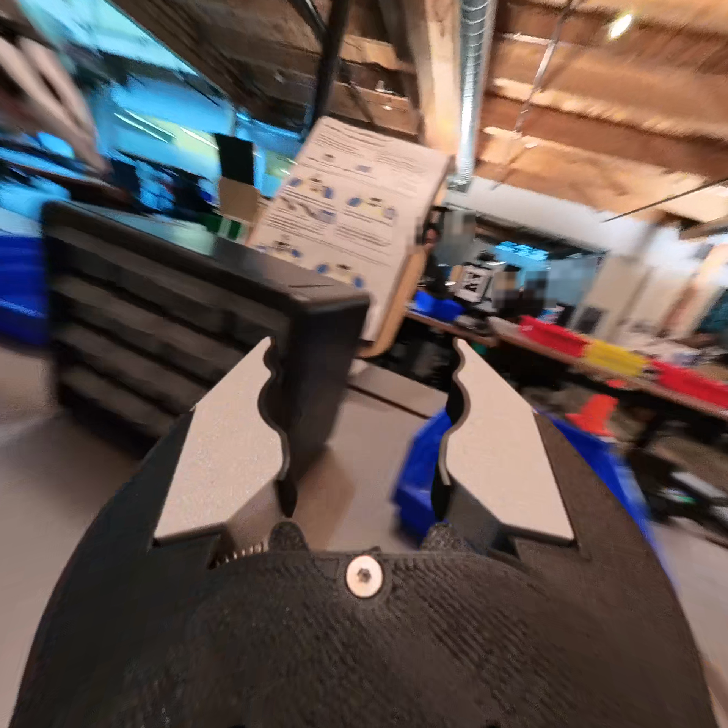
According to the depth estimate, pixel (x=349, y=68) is 4734 mm from the camera.
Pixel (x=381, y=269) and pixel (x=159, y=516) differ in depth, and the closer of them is pixel (x=159, y=516).
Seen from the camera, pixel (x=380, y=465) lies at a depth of 410 mm.
